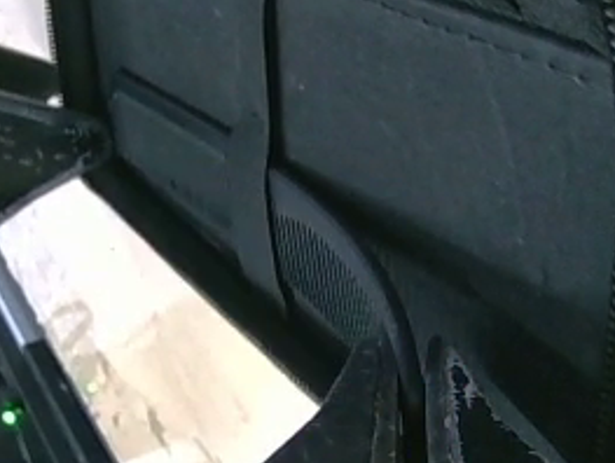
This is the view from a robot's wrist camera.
- pixel (524, 59) behind pixel (326, 431) (depth): 0.8 inches
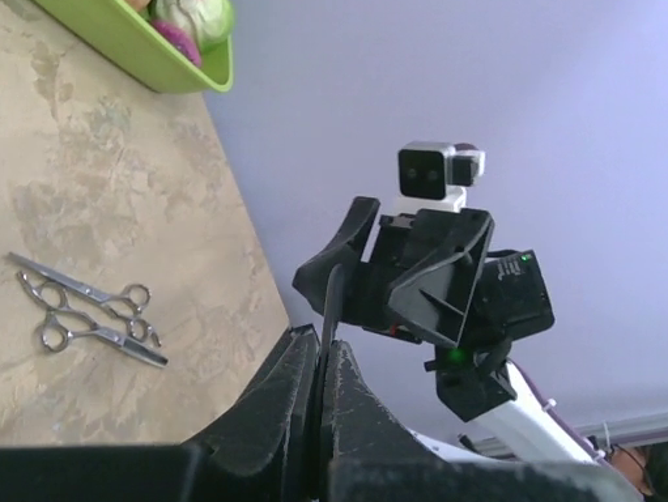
- pixel (594, 165) behind pixel (147, 83) (depth): 4.2 inches
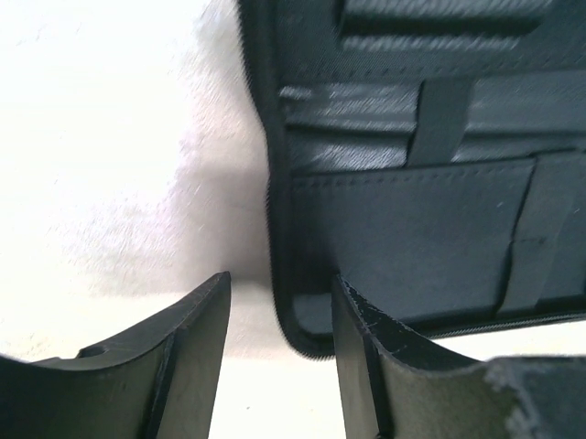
- pixel (461, 213) behind pixel (341, 91) (depth): 1.0 inches
